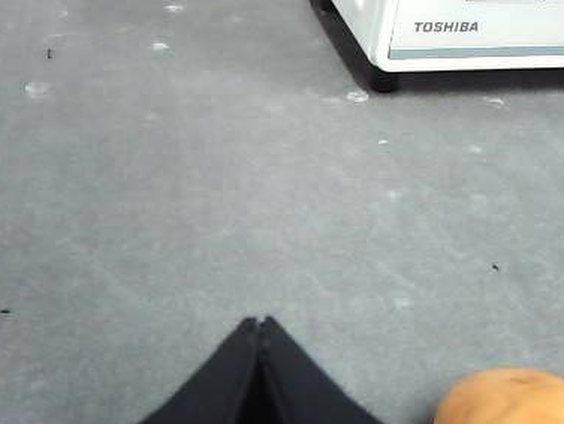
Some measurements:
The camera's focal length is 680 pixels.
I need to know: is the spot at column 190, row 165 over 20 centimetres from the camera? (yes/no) Yes.
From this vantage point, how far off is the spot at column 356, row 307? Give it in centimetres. 29.7
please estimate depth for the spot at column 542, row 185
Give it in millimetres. 384
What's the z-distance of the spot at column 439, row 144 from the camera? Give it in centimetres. 41.1
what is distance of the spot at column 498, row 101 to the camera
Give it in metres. 0.461
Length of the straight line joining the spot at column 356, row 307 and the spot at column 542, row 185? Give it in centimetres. 15.3
